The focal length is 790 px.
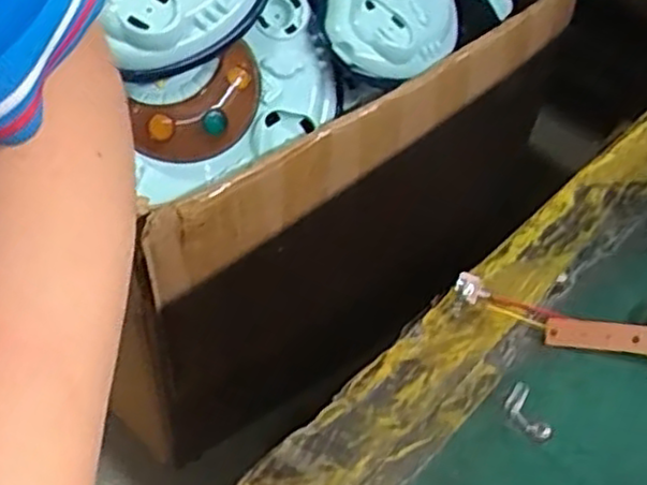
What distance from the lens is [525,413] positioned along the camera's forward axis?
1.099ft

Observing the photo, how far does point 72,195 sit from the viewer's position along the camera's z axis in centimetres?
21.7

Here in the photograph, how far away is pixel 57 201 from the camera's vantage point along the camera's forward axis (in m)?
0.213

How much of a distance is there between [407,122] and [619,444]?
1.665 ft

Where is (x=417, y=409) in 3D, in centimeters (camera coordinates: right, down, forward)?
(4.0, 7.0, 33.0)

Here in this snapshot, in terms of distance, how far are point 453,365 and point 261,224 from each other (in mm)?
427

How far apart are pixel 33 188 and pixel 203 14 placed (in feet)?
1.859

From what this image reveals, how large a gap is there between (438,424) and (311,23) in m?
0.577

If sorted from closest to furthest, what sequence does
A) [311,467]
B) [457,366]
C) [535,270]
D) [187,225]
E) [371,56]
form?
[311,467]
[457,366]
[535,270]
[187,225]
[371,56]

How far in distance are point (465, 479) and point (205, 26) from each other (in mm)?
547

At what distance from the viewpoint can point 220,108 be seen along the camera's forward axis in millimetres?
750

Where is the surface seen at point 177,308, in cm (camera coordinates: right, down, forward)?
(-19.6, 8.9, 106.2)

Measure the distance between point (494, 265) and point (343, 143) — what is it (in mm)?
405

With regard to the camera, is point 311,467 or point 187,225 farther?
point 187,225

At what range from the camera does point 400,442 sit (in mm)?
321

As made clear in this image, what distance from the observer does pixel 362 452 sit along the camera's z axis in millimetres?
318

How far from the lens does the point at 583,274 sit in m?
0.388

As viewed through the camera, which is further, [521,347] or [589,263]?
[589,263]

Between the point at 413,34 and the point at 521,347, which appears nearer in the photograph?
the point at 521,347

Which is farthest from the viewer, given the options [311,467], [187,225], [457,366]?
[187,225]

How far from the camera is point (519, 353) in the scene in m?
0.355

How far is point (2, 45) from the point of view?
0.189 m

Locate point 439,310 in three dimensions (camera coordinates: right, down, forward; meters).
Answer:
(0.053, 0.031, 0.361)
